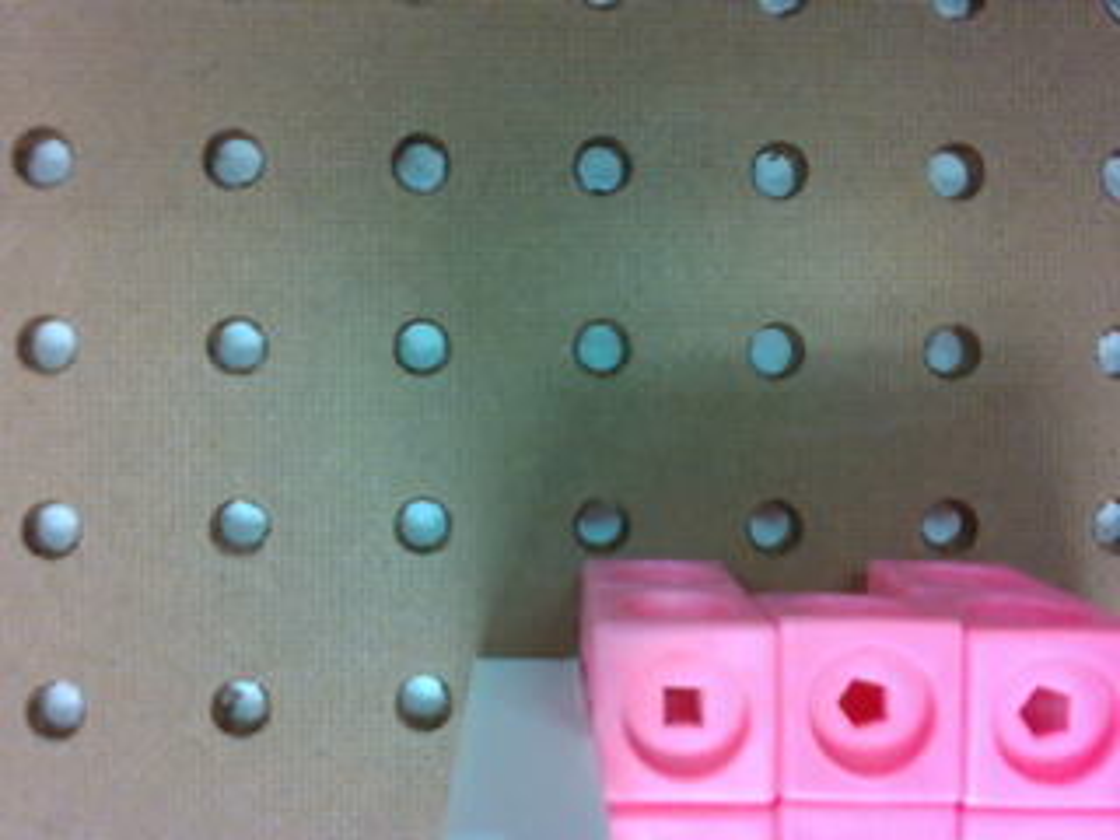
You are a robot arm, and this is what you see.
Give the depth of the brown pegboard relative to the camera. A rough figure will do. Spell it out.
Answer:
One hundred fifty millimetres.
